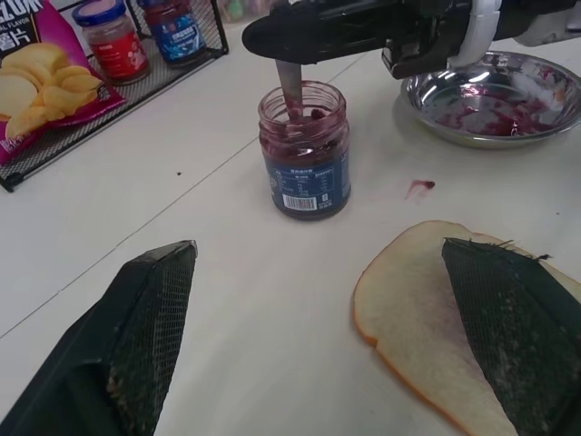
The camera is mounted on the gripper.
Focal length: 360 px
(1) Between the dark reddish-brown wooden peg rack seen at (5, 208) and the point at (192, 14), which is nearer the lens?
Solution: No dark reddish-brown wooden peg rack in view
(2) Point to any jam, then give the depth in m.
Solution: (303, 149), 0.21 m
